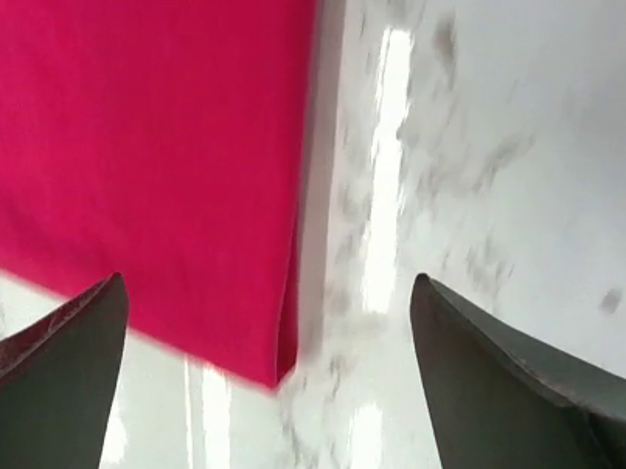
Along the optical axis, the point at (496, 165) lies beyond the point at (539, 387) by 111mm.
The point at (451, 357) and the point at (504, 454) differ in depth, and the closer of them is the point at (504, 454).
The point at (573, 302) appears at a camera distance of 200mm.
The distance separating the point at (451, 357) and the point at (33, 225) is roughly 250mm.
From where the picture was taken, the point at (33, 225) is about 303mm away.
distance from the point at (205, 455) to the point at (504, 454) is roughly 253mm
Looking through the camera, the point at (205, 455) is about 318mm away.
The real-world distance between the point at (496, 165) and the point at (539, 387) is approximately 122mm.
